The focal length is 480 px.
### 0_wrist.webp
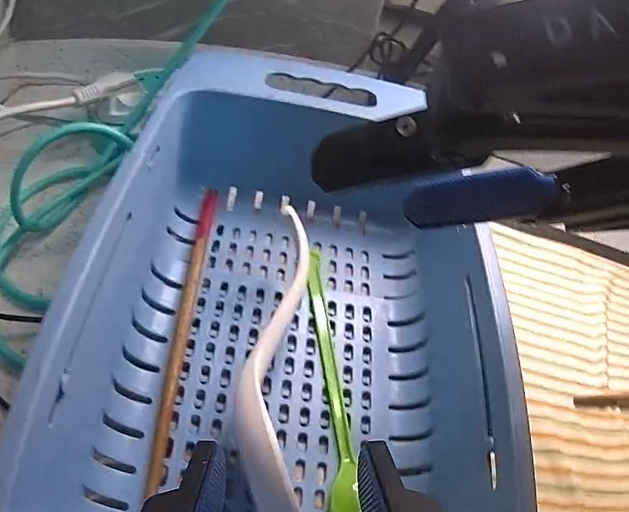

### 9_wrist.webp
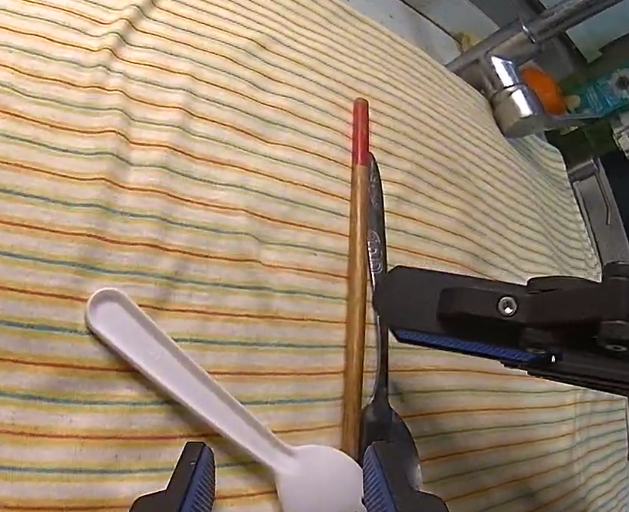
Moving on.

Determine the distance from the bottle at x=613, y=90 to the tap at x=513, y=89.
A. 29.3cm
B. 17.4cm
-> A. 29.3cm
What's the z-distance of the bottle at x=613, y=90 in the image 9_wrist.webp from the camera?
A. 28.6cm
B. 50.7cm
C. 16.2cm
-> B. 50.7cm
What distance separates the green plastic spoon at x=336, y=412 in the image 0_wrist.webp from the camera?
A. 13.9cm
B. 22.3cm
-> B. 22.3cm
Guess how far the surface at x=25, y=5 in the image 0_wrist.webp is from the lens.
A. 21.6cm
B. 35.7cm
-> B. 35.7cm
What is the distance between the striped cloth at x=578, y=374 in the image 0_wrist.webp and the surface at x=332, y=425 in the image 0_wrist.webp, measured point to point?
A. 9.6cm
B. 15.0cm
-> B. 15.0cm
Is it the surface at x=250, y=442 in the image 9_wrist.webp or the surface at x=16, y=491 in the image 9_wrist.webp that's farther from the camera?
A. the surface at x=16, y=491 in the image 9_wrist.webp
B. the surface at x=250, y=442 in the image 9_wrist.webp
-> B. the surface at x=250, y=442 in the image 9_wrist.webp
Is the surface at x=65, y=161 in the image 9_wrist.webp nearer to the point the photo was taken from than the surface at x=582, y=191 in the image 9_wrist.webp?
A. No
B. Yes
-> B. Yes
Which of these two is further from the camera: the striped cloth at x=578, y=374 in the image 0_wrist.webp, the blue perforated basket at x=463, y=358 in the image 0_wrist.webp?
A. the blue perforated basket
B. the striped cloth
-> B. the striped cloth
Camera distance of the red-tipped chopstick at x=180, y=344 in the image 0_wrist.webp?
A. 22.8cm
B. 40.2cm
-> A. 22.8cm
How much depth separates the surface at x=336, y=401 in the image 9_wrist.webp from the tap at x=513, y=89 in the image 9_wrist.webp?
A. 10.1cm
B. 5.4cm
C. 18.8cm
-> C. 18.8cm
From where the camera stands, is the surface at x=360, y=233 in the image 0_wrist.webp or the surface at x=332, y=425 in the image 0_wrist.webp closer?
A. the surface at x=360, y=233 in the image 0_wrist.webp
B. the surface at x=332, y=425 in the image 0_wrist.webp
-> B. the surface at x=332, y=425 in the image 0_wrist.webp
